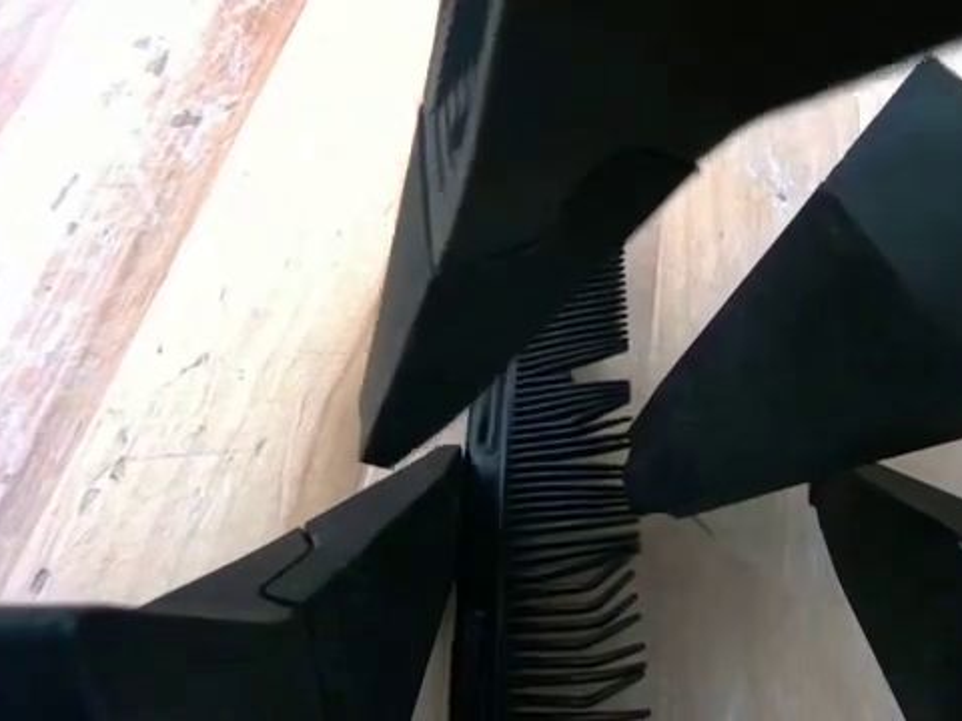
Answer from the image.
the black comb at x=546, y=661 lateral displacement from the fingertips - left 1.5 centimetres
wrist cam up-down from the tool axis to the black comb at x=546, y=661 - down 2.4 centimetres
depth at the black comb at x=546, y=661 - 10.2 centimetres
